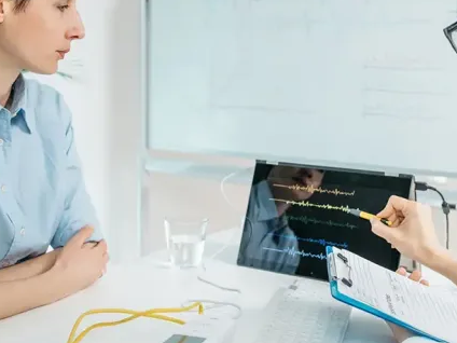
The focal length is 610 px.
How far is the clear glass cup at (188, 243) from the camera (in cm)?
135.8
